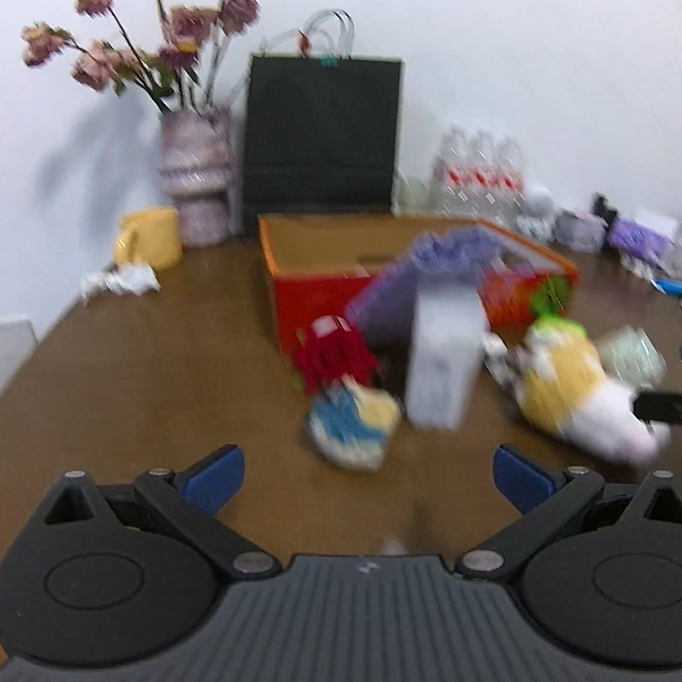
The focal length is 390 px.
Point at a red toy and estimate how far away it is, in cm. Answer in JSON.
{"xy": [332, 357], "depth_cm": 27.6}
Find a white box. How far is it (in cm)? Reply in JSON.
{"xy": [443, 357], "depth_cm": 22.8}
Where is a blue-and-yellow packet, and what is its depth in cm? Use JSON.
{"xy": [353, 428], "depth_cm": 23.0}
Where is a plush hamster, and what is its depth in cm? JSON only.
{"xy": [582, 399], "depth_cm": 22.7}
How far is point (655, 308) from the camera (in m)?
0.53
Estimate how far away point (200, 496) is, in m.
0.10
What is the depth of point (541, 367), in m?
0.24
